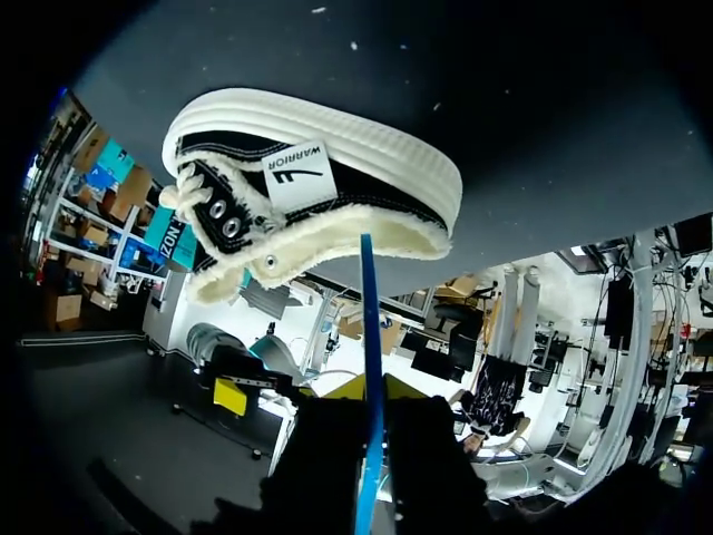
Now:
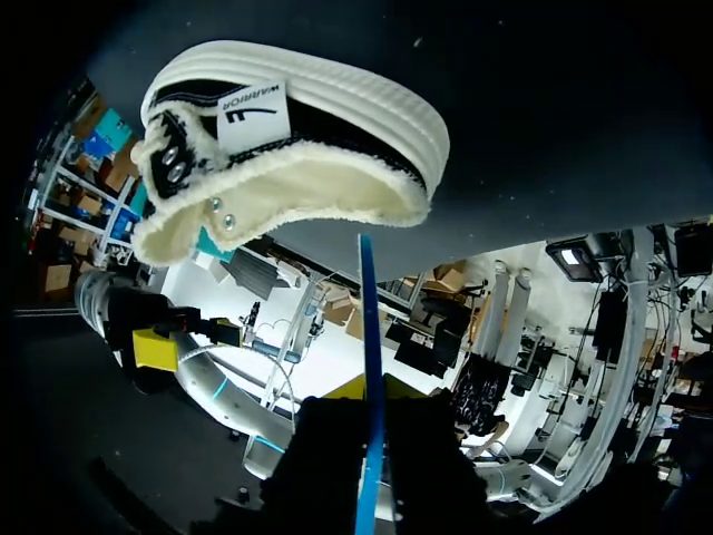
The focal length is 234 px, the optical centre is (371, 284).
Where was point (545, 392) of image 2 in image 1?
[563, 386]
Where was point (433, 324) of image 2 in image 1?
[447, 330]
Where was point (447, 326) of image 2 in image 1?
[461, 330]
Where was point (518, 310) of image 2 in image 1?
[530, 308]
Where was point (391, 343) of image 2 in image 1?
[407, 352]
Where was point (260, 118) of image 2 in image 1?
[308, 180]
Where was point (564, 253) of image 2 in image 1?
[569, 248]
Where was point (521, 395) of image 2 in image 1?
[540, 391]
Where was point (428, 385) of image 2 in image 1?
[446, 389]
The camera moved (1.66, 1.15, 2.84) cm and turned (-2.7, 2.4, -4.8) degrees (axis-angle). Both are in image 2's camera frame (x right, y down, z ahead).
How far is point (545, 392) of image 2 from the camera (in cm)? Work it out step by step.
In image 1: (563, 386)
Lens distortion: too large to triangulate
Estimated depth ≈ 328.0 cm
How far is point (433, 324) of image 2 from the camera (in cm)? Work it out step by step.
In image 1: (447, 330)
Lens distortion: small
Corrected for the turn = (447, 330) rotated by (2.7, -2.4, 4.8) degrees = (432, 324)
Shift in x = 432 - 433 = -1 px, too small to triangulate
Estimated depth ≈ 292.6 cm
